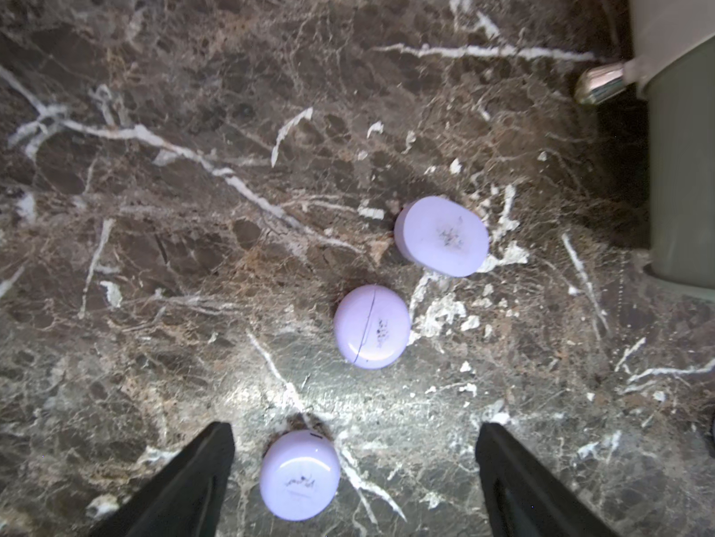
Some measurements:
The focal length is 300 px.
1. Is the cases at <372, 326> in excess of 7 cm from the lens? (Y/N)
Y
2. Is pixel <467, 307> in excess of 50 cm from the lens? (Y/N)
N
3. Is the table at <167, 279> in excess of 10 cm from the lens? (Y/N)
Y
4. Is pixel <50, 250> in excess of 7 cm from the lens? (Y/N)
Y
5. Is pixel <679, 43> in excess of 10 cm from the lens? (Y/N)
Y
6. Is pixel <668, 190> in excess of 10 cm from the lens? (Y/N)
Y
